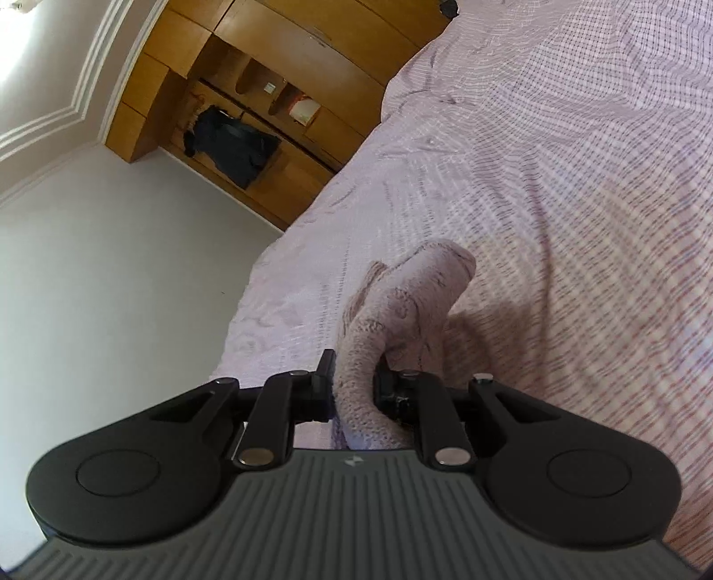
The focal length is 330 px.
the point at 256,26 distance from lens - 7 feet.
camera range to the point at 284,326 - 2 feet.
camera depth of the point at 160,239 - 9 feet.
straight-line distance the point at 534,349 to the point at 183,66 - 12 feet.
range to the point at 409,168 - 2 feet.
the point at 160,239 distance from the point at 256,26 - 7 feet.
farther-by the point at 272,51 vs the point at 534,349 - 7 feet.
depth to the point at 183,66 - 8 feet.
